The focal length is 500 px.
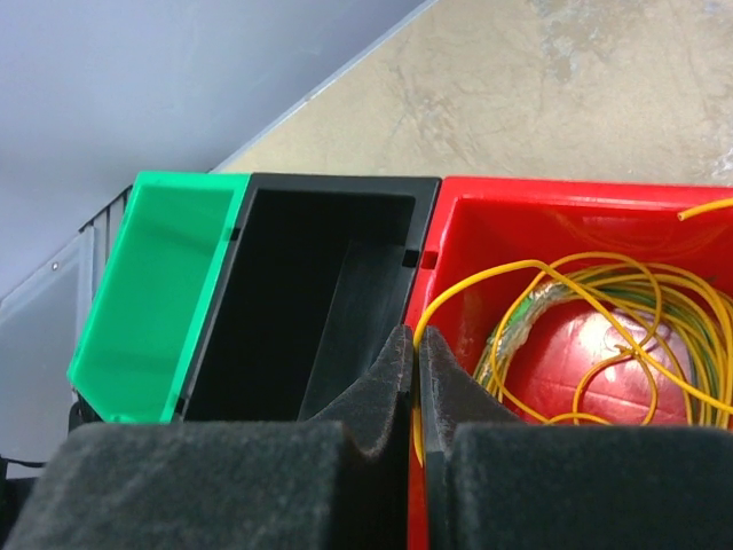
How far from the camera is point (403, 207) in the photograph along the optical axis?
0.716 feet

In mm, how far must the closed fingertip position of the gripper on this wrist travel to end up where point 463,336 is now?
62

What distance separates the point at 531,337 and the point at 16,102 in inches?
16.98

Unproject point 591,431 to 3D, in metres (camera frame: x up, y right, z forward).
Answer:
(-0.011, 0.015, 0.032)

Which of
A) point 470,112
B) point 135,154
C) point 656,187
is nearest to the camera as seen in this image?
point 656,187

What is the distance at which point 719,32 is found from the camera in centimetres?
21.8

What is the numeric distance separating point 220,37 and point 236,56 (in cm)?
2.0

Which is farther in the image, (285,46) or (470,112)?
(285,46)

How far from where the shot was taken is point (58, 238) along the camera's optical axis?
1.870 ft

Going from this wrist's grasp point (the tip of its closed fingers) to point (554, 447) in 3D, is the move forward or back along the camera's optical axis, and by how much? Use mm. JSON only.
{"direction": "back", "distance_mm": 117}

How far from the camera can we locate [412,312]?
0.184 metres

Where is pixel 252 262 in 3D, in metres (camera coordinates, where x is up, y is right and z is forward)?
(0.006, -0.059, 0.271)

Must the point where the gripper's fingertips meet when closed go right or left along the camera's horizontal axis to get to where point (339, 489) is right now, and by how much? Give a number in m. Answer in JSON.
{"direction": "left", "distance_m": 0.017}

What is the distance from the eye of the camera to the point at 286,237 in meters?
0.283

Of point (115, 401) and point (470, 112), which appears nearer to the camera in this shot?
point (470, 112)

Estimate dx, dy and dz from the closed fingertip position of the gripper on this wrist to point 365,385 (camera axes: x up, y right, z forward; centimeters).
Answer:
(-0.4, -1.5, -5.2)

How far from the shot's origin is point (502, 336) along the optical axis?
214mm

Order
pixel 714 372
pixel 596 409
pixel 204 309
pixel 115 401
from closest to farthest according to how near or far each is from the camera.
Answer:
1. pixel 714 372
2. pixel 596 409
3. pixel 204 309
4. pixel 115 401

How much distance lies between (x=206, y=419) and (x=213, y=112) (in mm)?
298

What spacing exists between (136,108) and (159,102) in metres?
0.020

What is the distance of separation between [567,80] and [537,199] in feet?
0.433

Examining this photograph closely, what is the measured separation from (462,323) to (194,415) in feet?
0.479

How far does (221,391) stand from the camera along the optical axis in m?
0.268

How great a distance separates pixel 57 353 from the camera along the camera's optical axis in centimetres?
52.4

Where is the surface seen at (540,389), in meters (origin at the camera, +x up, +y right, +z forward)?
(-0.052, 0.080, 0.220)

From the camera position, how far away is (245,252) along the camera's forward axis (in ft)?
0.877

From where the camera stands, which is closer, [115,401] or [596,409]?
[596,409]
